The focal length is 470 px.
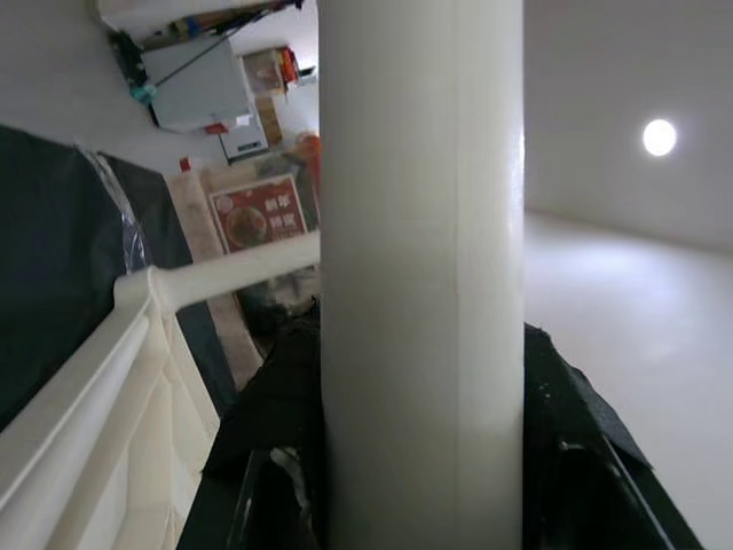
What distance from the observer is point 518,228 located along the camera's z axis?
0.065 metres

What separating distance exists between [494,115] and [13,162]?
1.126 feet

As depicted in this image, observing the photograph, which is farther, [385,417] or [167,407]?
[167,407]

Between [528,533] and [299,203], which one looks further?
[299,203]

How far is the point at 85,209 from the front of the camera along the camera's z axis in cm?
37.6

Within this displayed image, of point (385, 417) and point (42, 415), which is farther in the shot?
point (42, 415)

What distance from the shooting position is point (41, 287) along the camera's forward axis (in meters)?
0.284

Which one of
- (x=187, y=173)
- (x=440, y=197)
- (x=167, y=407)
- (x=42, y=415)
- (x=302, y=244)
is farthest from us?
(x=187, y=173)

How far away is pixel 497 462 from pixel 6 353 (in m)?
0.268

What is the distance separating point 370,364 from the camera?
0.060m

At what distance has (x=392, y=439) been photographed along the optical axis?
0.197ft

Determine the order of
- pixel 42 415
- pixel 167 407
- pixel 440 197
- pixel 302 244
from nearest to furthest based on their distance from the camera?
pixel 440 197
pixel 42 415
pixel 167 407
pixel 302 244

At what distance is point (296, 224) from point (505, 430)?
96.0 centimetres

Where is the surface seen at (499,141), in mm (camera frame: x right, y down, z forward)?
(16, -18, 62)

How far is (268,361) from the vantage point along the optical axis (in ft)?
0.240

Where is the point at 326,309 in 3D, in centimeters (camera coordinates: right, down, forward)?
(-0.7, 0.5, 6.6)

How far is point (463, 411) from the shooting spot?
0.059 m

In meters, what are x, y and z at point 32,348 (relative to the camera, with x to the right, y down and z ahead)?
(-0.188, 0.040, 0.257)

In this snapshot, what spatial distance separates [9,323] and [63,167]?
16.6 centimetres

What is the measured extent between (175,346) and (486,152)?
1.341 ft

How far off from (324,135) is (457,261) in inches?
1.04

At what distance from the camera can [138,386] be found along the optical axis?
0.355 m

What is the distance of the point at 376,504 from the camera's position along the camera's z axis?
6.1 cm
